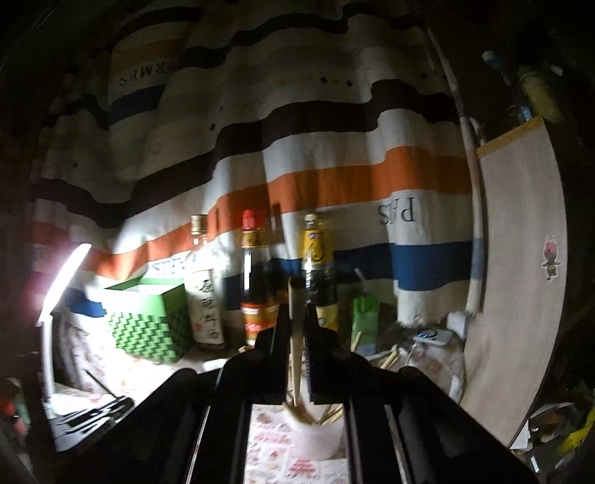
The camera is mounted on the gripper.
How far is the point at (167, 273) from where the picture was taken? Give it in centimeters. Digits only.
46.4
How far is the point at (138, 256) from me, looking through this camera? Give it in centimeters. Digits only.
40.5
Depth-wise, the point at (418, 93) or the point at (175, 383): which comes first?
point at (175, 383)
